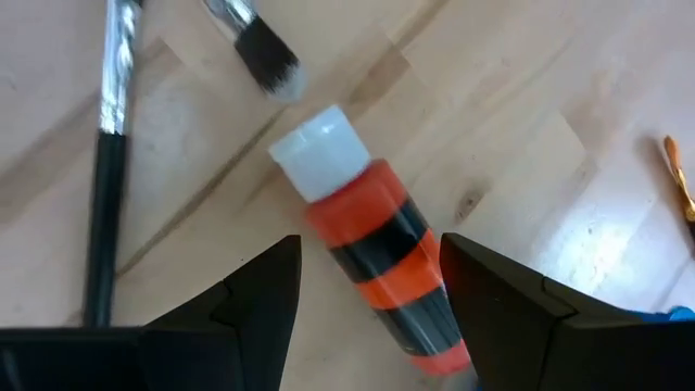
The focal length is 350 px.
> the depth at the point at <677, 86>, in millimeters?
About 200 millimeters
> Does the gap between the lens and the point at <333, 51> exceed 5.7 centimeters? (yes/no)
Yes
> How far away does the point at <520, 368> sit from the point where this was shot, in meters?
About 0.068 meters
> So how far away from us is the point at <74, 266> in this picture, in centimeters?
About 11.1 centimeters
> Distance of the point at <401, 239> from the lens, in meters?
About 0.110 meters
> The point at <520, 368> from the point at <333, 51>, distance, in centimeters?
About 11.7 centimeters
